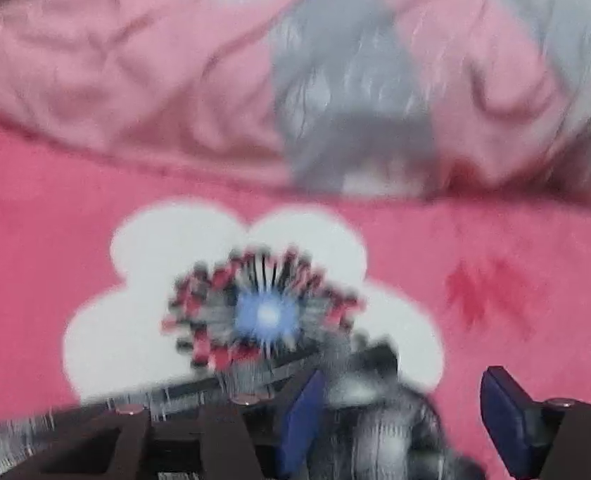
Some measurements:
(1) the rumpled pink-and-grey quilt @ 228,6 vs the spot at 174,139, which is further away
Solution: the rumpled pink-and-grey quilt @ 228,6
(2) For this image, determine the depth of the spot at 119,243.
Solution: around 35.1 cm
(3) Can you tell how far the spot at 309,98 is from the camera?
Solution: around 45.1 cm
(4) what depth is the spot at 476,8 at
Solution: around 52.1 cm
